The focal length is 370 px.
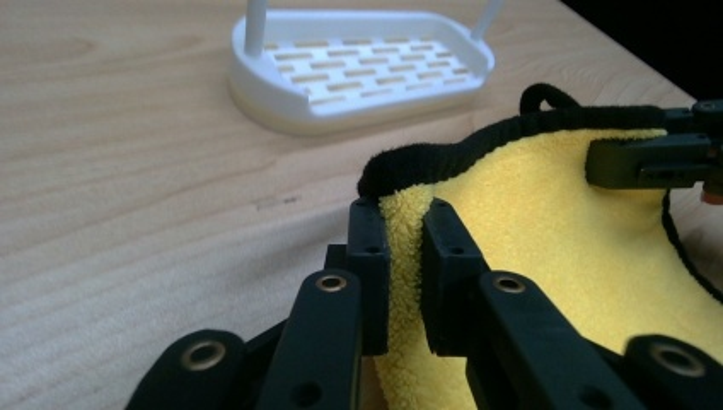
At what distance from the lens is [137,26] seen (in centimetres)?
18.9

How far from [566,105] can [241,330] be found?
16.6cm

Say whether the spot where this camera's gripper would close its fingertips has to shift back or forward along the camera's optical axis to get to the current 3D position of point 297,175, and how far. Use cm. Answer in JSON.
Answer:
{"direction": "forward", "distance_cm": 5.1}

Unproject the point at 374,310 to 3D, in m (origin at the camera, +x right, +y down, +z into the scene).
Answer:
(0.003, 0.021, 0.076)

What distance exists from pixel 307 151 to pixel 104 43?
0.360 ft

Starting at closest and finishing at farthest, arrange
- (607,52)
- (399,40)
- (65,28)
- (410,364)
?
(410,364), (65,28), (399,40), (607,52)

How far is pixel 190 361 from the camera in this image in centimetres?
5.5

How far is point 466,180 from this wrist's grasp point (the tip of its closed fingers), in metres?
0.026

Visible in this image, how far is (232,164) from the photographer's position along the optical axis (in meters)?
0.155

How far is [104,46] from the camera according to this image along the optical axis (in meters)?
0.173

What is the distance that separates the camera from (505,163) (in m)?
0.135

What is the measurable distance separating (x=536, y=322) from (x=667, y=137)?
0.455 ft

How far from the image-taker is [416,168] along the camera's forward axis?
0.319 ft

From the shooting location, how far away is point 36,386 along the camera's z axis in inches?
3.72

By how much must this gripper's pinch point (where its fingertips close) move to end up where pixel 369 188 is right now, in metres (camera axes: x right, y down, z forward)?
(-0.008, -0.006, -0.013)

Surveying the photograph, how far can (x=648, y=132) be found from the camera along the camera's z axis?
153 mm

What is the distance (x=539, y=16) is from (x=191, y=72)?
383 millimetres

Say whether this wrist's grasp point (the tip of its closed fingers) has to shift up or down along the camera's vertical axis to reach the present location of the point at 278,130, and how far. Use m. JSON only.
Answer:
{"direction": "up", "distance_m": 0.037}

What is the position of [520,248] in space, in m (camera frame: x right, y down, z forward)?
(0.057, 0.016, 0.133)

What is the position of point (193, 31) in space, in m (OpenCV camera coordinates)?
(-0.092, -0.095, 0.200)

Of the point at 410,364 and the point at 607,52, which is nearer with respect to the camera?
the point at 410,364

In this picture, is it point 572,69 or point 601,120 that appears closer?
point 601,120

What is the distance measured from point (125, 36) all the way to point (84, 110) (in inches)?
2.20

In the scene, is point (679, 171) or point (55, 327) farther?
point (679, 171)

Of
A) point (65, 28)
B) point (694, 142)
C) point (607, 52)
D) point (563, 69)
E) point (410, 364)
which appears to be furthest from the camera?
point (607, 52)

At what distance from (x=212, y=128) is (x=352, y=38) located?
10.6 centimetres

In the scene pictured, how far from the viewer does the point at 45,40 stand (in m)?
0.164
